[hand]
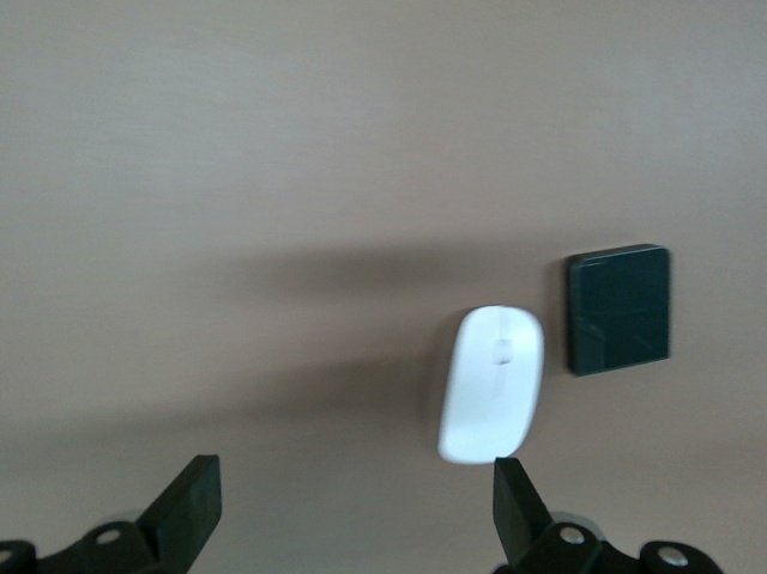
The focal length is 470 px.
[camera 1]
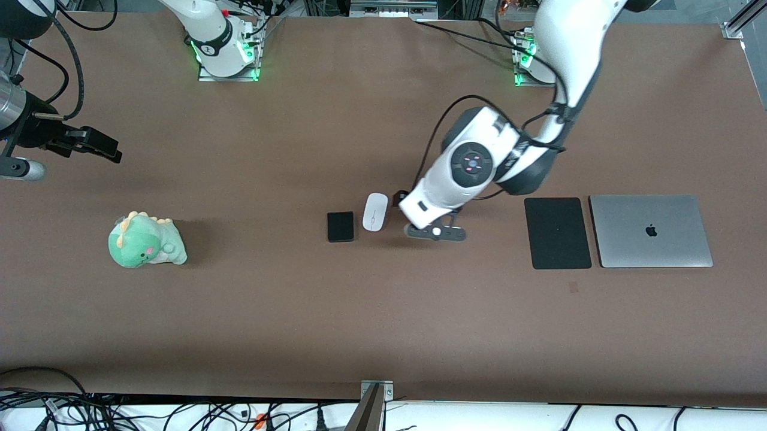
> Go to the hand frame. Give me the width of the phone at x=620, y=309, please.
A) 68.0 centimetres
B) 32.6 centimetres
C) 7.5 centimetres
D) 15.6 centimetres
C
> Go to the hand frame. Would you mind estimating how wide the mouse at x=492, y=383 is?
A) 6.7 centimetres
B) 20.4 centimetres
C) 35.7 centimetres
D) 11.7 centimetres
A
